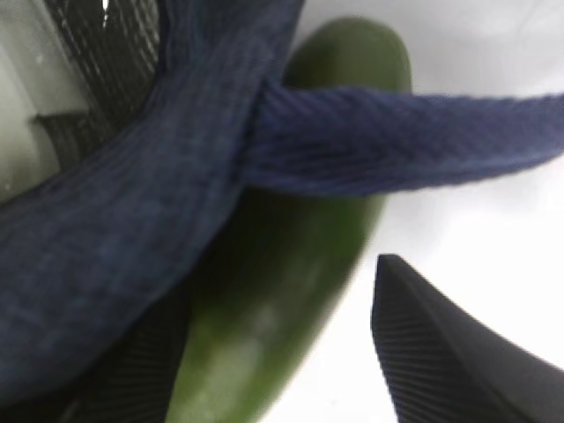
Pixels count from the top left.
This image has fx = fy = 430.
What is the distance between the camera and the cucumber?
4.9 inches
